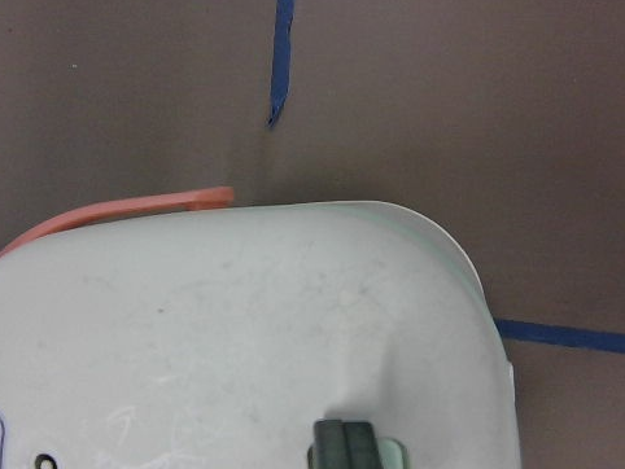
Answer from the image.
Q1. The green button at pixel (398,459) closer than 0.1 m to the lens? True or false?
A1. False

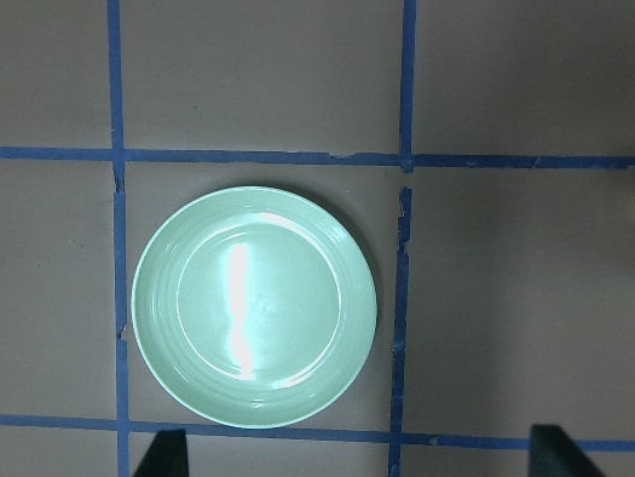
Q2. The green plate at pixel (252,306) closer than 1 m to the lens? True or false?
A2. True

